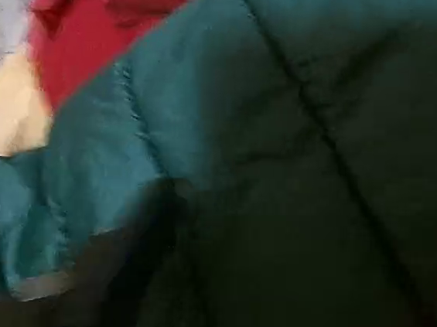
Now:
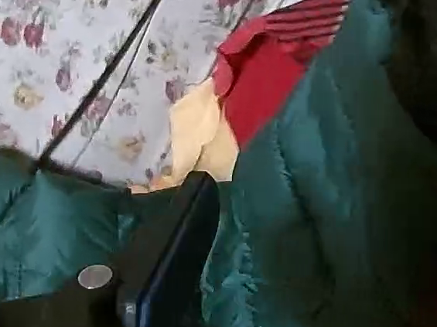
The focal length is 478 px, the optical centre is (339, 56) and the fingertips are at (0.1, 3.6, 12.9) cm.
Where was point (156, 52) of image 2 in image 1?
out of view
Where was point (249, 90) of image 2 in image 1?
[64, 51]
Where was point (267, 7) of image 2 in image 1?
out of view
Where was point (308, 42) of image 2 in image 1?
out of view
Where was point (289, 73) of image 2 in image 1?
[106, 26]
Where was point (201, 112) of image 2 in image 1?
[18, 82]
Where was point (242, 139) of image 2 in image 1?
[55, 107]
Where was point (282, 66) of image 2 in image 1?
[99, 20]
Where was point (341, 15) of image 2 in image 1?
out of view
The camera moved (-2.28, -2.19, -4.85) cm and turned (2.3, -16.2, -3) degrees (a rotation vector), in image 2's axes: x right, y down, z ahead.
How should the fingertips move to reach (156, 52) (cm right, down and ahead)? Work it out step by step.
In image 1: out of view, so can't triangulate
Estimated depth ≈ 34.7 cm
Right of the camera ≈ -14.0 cm
Down from the camera ≈ -0.3 cm
Offset = (right, down, depth) - fingertips = (-14.0, -0.3, 34.7) - (0.1, 3.6, 12.9) = (-14.1, -3.9, 21.8) cm
Is that point where the fingertips would close? no
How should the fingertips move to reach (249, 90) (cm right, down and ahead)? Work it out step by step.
In image 1: (64, 51)
Lens distortion: too large to triangulate
Estimated depth ≈ 31.9 cm
Right of the camera = (x - centre x) · depth / focal length = (249 - 339) · 31.9 / 478 = -6.0 cm
Down from the camera = (y - centre y) · depth / focal length = (90 - 56) · 31.9 / 478 = 2.3 cm
Offset = (right, down, depth) - fingertips = (-6.0, 2.3, 31.9) - (0.1, 3.6, 12.9) = (-6.1, -1.3, 19.0) cm
Is that point where the fingertips would close? no
